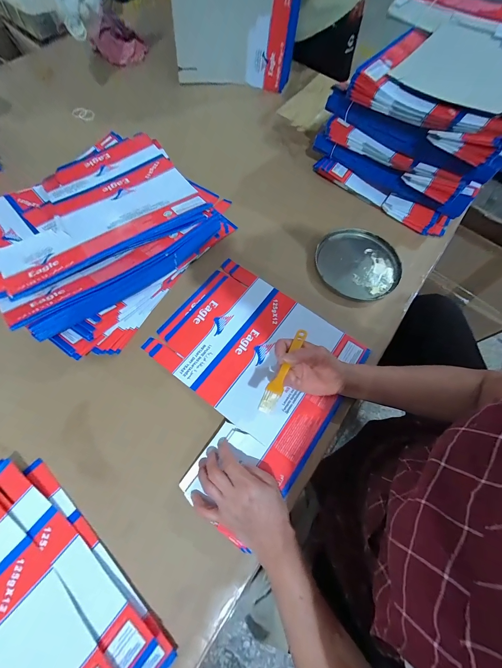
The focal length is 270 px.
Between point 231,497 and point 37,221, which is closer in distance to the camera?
point 231,497

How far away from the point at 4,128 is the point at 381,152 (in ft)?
2.882

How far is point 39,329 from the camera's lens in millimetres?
360

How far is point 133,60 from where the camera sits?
751 millimetres

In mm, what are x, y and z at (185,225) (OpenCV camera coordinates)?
(-113, -187, 469)

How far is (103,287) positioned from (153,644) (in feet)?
1.458

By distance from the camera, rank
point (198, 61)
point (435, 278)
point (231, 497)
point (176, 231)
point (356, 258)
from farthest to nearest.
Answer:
point (435, 278), point (198, 61), point (356, 258), point (176, 231), point (231, 497)

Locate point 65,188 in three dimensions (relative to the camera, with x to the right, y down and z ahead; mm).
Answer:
(-356, -281, 521)

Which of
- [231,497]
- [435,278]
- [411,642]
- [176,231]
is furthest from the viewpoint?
[435,278]

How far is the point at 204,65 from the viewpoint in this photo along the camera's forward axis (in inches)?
28.11

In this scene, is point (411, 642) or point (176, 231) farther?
point (176, 231)

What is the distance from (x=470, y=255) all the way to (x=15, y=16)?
7.386 feet

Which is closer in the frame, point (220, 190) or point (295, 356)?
point (295, 356)

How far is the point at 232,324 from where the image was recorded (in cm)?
47.6

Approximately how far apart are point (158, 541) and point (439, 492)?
0.337 m

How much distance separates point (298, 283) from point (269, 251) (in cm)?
8.5

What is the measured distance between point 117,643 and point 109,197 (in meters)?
0.649

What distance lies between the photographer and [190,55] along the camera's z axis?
70.0 centimetres

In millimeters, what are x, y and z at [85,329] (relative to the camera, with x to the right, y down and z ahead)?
(-248, -7, 405)

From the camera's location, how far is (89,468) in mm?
379

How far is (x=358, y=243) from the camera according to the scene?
57.3cm

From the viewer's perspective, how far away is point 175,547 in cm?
35.4

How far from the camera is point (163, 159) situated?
550 mm
